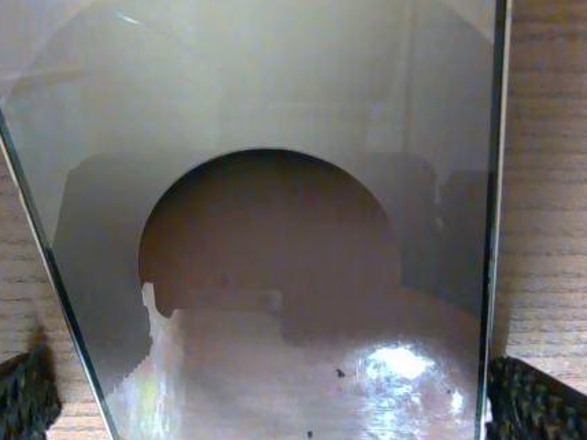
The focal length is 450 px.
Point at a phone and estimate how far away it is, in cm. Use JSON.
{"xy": [247, 119], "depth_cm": 7.0}
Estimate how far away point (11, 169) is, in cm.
7.6
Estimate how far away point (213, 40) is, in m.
0.065
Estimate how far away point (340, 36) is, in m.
0.065
